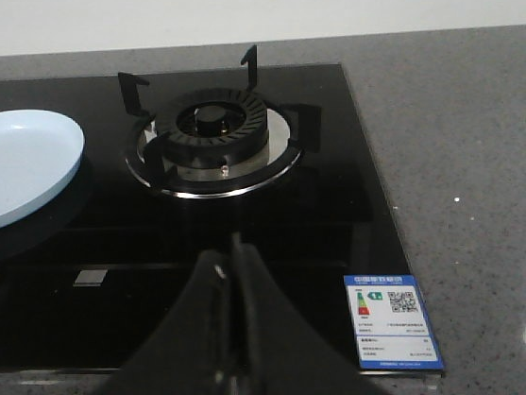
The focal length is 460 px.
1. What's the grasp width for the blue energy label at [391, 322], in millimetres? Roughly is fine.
About 46 mm, judging by the image.
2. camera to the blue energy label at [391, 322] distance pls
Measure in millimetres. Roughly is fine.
288 mm, roughly.
